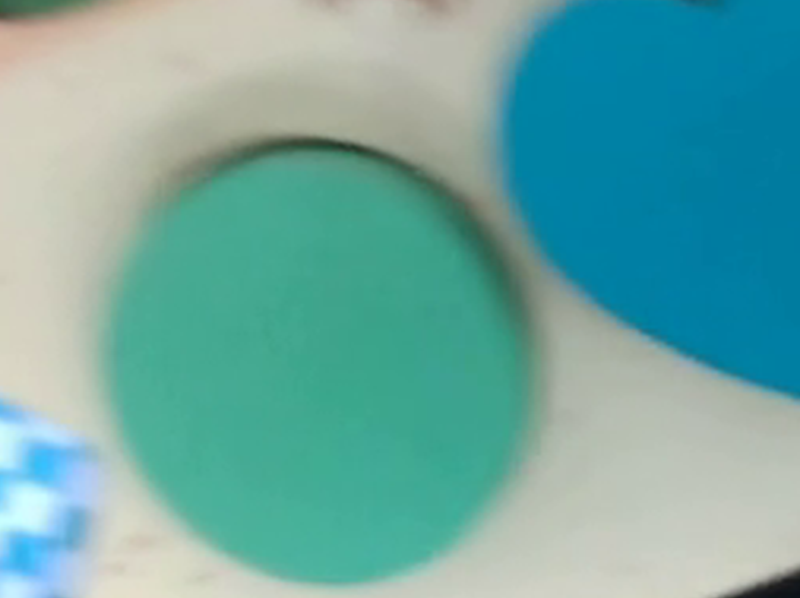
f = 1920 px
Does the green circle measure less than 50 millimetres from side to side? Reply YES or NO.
YES.
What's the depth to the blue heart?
139 millimetres.
